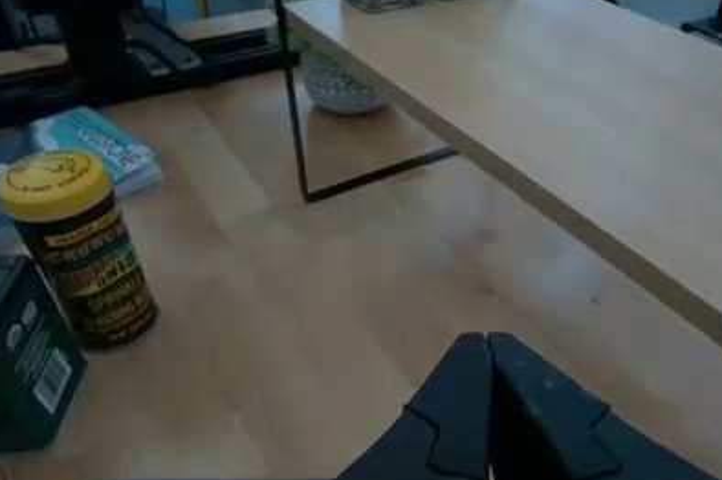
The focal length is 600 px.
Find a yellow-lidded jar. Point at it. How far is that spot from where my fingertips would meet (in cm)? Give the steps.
Where the fingertips would meet: at (489, 355), depth ≈ 10.9 cm
Yellow-lidded jar: at (55, 196), depth ≈ 27.8 cm
Ahead = object depth - fingertip depth = 27.8 - 10.9 = 16.9 cm
Right of the fingertips ≈ -18.7 cm
Down from the fingertips ≈ -4.5 cm
Straight-line distance = √(ahead² + right² + down²) = √(16.9² + (-18.7)² + (-4.5)²) = 25.6 cm
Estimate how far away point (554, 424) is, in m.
0.070
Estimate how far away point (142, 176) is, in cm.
46.0
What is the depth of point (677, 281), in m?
0.196
